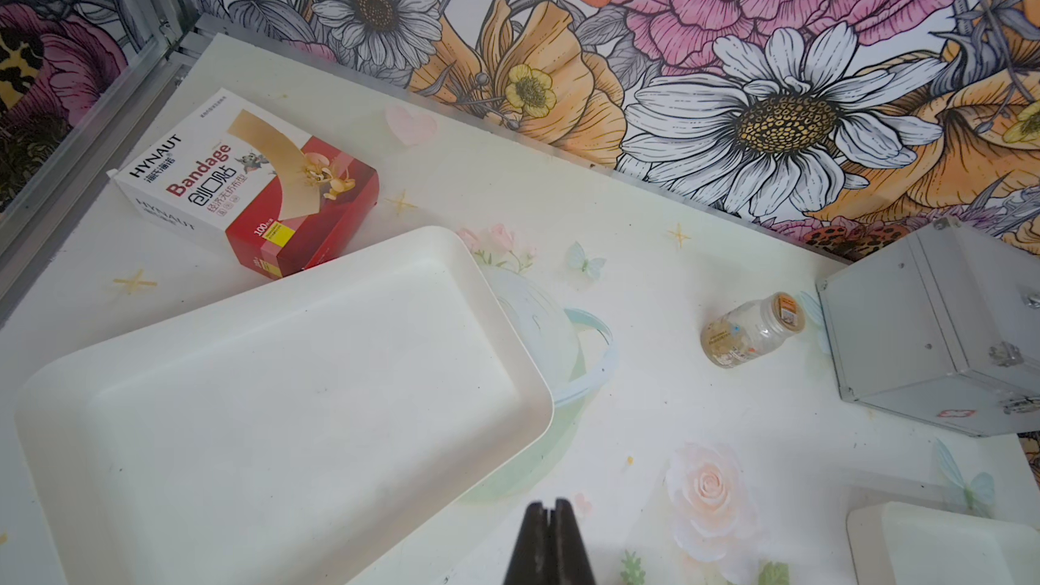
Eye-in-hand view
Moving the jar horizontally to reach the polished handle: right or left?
right
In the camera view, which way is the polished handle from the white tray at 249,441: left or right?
right
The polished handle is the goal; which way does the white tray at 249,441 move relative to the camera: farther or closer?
farther
